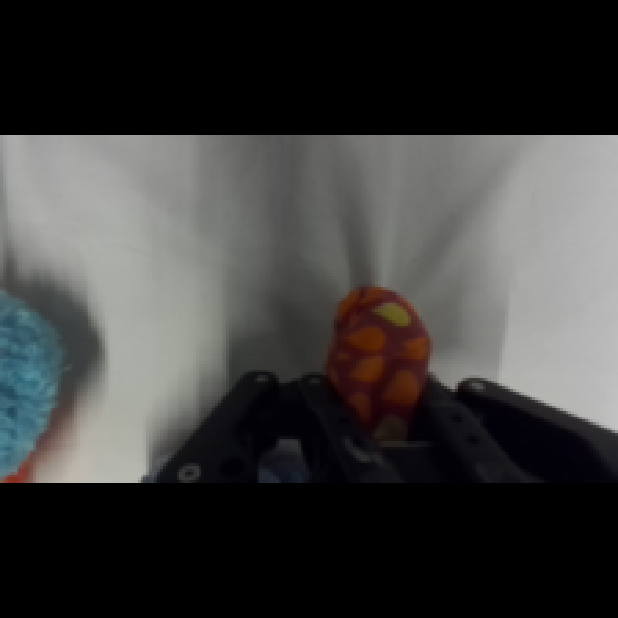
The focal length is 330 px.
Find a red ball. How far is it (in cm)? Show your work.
Position in the image: (376, 354)
Edge pixels: (332, 350), (426, 369)
Size in the image = sqrt((426 - 332)^2 + (369 - 350)^2) = 96 px
Real size: about 3.2 cm
Distance = focal length * real size / size in the image = 330 * 3.2 / 96 = 11.0 cm
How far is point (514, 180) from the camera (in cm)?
15.5
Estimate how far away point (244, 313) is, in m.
0.155
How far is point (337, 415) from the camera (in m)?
0.094
